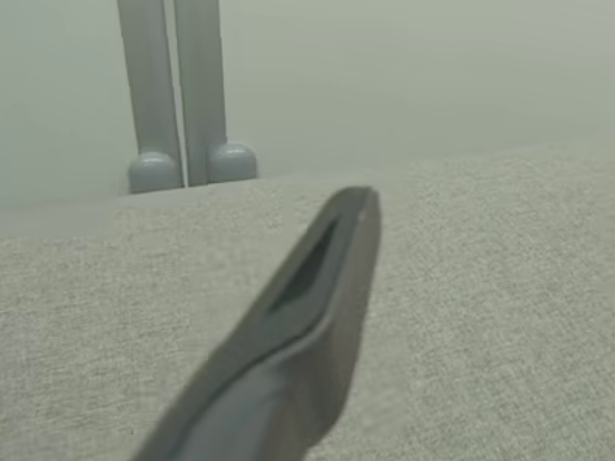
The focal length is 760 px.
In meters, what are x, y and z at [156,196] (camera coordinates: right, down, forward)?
(-0.078, -0.019, 0.437)

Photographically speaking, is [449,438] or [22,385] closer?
[449,438]

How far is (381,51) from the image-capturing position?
733 millimetres

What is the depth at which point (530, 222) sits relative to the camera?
0.373m

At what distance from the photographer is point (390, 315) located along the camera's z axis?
12.28 inches

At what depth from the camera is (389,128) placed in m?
0.779

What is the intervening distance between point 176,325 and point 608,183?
0.247 m

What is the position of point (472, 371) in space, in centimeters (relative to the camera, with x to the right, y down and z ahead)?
(6.1, 5.3, 28.2)

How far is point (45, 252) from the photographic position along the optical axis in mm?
374

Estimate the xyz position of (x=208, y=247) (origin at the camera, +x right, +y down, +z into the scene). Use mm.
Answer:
(-43, 7, 368)

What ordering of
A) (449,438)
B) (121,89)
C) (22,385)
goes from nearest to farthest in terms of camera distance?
(449,438)
(22,385)
(121,89)

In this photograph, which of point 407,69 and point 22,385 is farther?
point 407,69

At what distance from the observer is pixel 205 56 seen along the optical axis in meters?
0.701

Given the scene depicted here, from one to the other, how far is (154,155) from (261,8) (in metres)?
0.167

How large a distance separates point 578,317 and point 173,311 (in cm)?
16.3

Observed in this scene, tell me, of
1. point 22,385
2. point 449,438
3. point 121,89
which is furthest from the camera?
point 121,89

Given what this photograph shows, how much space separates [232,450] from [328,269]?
0.080 ft

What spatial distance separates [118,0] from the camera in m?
0.663

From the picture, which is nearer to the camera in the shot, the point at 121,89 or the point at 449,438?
the point at 449,438

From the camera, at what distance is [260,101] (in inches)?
28.99

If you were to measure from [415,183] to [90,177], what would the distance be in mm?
400

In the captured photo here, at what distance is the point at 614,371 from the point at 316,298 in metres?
0.225

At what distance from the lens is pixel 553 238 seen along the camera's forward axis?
0.357m
